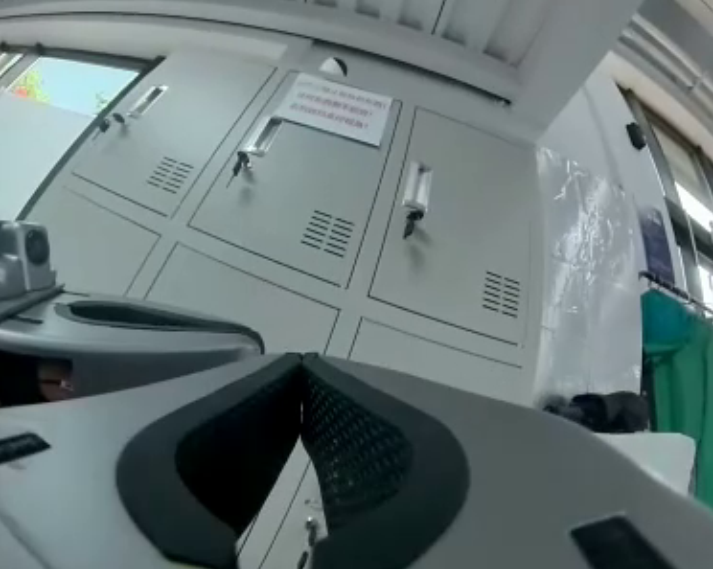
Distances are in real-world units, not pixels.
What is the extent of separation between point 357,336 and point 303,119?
38.4 centimetres

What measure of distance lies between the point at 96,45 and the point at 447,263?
8.502 feet

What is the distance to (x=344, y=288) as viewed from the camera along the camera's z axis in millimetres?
408

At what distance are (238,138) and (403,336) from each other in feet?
1.370

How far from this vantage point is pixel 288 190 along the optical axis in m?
0.425

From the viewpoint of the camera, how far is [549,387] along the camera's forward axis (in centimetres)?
51.6

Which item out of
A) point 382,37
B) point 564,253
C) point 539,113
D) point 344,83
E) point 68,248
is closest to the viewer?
point 68,248

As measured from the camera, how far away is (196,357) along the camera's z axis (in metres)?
0.097

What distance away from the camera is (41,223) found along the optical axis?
0.317 metres

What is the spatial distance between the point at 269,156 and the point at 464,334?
1.358ft

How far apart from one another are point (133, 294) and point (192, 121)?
331mm

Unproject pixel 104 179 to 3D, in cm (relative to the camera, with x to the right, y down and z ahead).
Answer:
(-43.4, -16.1, 36.0)

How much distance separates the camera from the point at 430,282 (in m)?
0.435

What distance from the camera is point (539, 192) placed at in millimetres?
529

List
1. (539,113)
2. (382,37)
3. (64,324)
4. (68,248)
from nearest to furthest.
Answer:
(64,324) < (68,248) < (382,37) < (539,113)

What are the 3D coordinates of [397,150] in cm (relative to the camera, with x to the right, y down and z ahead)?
(8.1, -23.6, 48.4)

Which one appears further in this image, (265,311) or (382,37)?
(382,37)

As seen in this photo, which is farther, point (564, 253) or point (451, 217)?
point (564, 253)

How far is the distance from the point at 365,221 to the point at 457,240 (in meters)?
0.153

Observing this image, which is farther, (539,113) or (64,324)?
(539,113)

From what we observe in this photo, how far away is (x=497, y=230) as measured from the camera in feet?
1.583

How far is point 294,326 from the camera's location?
0.382 metres

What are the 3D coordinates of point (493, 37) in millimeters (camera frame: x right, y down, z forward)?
(754, -1161, 1071)
